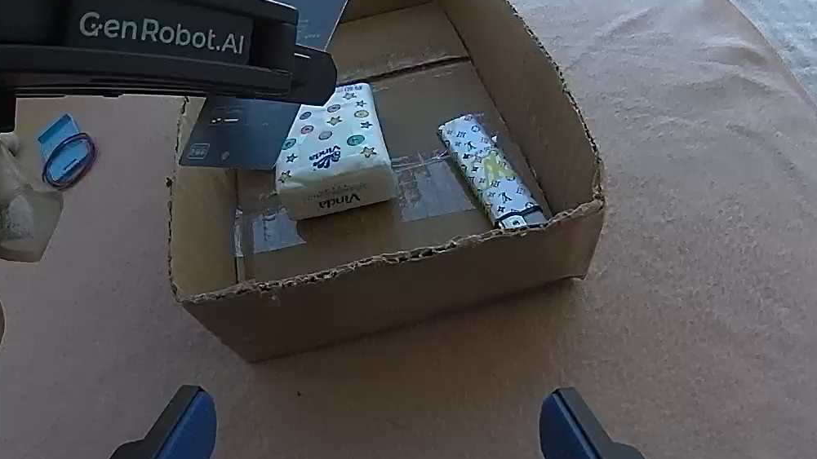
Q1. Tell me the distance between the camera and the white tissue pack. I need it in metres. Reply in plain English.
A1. It's roughly 0.226 m from the lens.

